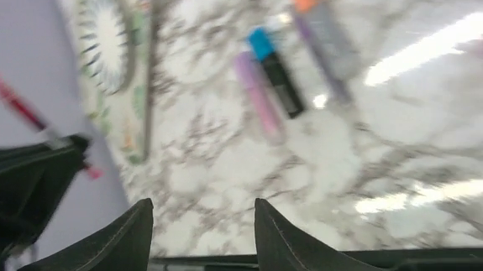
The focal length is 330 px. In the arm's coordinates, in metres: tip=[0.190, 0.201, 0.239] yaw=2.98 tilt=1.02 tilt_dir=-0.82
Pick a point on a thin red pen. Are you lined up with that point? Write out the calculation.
Thin red pen: pixel (6, 94)
Going straight down, the gripper lands at: (415, 136)
Offset right in the picture ≈ -0.158 m
Offset up in the picture ≈ 0.042 m
Picture right, in the arm's axes = (cos(yaw), sin(yaw)) = (cos(2.98), sin(2.98)) = (-0.987, 0.161)
Picture up, in the arm's axes = (-sin(yaw), cos(yaw)) = (-0.161, -0.987)
Move = offset right × picture right + offset up × picture up = -0.158 × (-0.987, 0.161) + 0.042 × (-0.161, -0.987) = (0.149, -0.067) m
Target = tip + move = (0.190, 0.201) + (0.149, -0.067) = (0.339, 0.134) m
Length of the move = √(0.149² + (-0.067)²) = 0.163 m
Lined up (within 0.02 m)? 0.163 ≥ 0.02, so no
